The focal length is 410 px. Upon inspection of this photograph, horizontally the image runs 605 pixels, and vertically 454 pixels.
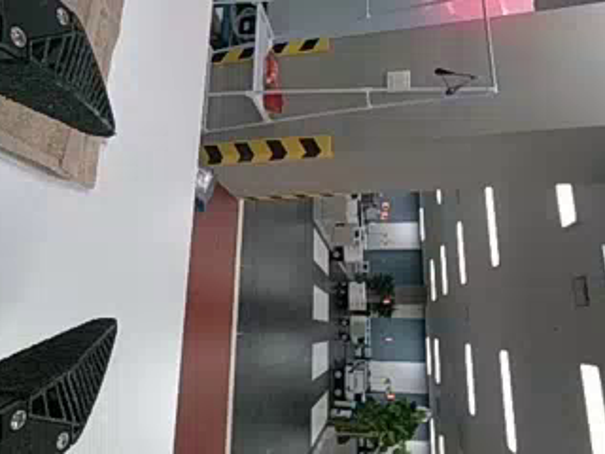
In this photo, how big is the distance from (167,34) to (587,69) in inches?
88.48

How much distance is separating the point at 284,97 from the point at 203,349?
159.5cm

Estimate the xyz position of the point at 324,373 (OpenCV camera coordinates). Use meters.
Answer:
(0.389, 2.710, 7.639)

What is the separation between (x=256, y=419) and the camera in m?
3.541

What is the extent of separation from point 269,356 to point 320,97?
2666mm

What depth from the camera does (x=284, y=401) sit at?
15.094 feet

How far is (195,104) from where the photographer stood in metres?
0.541

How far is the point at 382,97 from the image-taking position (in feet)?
7.296

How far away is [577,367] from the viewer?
147.50 inches

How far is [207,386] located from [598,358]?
3.040 meters

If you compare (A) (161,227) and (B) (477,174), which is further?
(B) (477,174)

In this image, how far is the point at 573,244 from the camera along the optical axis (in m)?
3.756

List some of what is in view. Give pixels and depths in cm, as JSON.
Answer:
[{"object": "towel", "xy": [27, 129], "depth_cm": 25.3}]

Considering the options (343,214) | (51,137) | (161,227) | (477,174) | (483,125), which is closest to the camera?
(51,137)

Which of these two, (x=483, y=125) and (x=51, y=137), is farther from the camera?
(x=483, y=125)

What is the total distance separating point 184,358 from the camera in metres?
2.267

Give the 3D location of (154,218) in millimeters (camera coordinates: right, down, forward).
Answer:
(-160, -9, 430)

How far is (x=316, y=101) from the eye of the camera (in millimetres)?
2284
